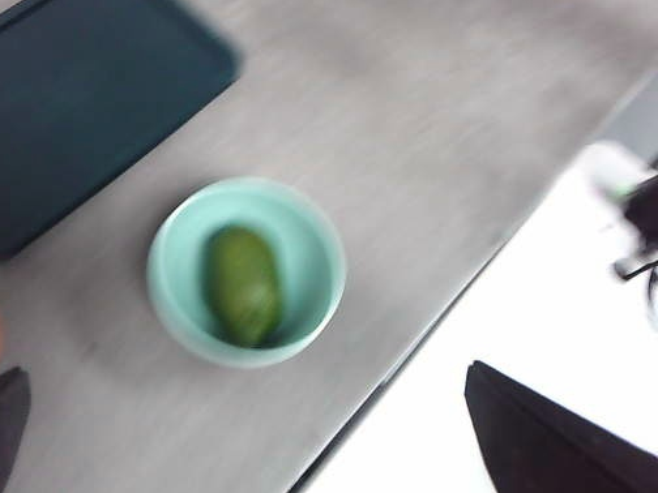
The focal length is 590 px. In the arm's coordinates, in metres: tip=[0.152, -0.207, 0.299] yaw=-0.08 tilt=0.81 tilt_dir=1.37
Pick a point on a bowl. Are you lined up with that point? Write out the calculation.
Bowl: pixel (171, 303)
Going straight down, the gripper lands at: (199, 474)
Gap right in the image ≈ -0.023 m
Gap up in the image ≈ 0.096 m
Image right, in the arm's axes = (cos(yaw), sin(yaw)) = (cos(-0.08), sin(-0.08)) = (0.997, -0.080)
Image up, in the arm's axes = (-sin(yaw), cos(yaw)) = (0.080, 0.997)
Move = gap right × image right + gap up × image up = -0.023 × (0.997, -0.080) + 0.096 × (0.080, 0.997) = (-0.015, 0.098) m
Target = tip + move = (0.152, -0.207) + (-0.015, 0.098) = (0.137, -0.109) m
Length of the move = √((-0.015)² + 0.098²) = 0.099 m
Lined up (within 0.02 m)? 0.099 ≥ 0.02, so no
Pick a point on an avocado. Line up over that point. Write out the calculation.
Avocado: pixel (243, 284)
Going straight down, the gripper lands at: (199, 474)
Gap right in the image ≈ 0.022 m
Gap up in the image ≈ 0.110 m
Image right, in the arm's axes = (cos(yaw), sin(yaw)) = (cos(-0.08), sin(-0.08)) = (0.997, -0.080)
Image up, in the arm's axes = (-sin(yaw), cos(yaw)) = (0.080, 0.997)
Move = gap right × image right + gap up × image up = 0.022 × (0.997, -0.080) + 0.110 × (0.080, 0.997) = (0.031, 0.108) m
Target = tip + move = (0.152, -0.207) + (0.031, 0.108) = (0.183, -0.099) m
Length of the move = √(0.031² + 0.108²) = 0.112 m
Lined up before the move (within 0.02 m)? 0.112 ≥ 0.02, so no
